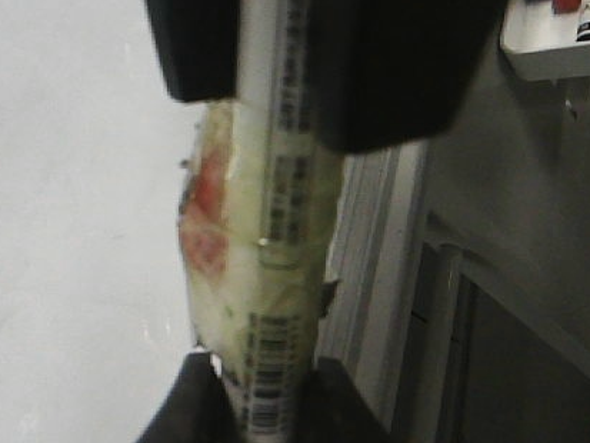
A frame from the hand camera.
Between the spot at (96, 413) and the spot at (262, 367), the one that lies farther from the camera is the spot at (96, 413).
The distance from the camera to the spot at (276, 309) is 4.0 in.
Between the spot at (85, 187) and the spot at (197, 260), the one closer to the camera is the spot at (197, 260).
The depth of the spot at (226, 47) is 3.5 in.
